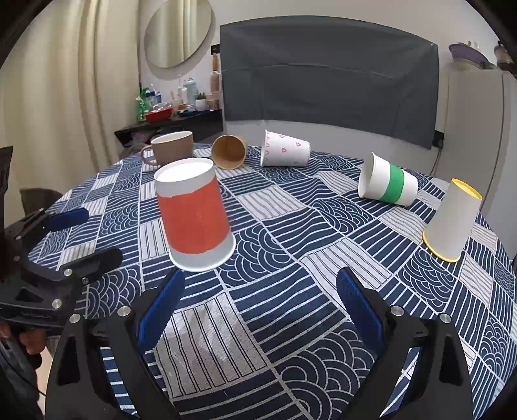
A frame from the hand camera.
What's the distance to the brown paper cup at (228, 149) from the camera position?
Approximately 39.6 cm.
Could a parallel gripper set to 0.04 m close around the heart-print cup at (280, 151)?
No.
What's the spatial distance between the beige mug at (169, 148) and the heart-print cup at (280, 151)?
approx 22.9 cm
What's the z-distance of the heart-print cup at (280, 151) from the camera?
Depth: 35.1 cm.
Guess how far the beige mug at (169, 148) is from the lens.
It's roughly 37.1 cm from the lens.
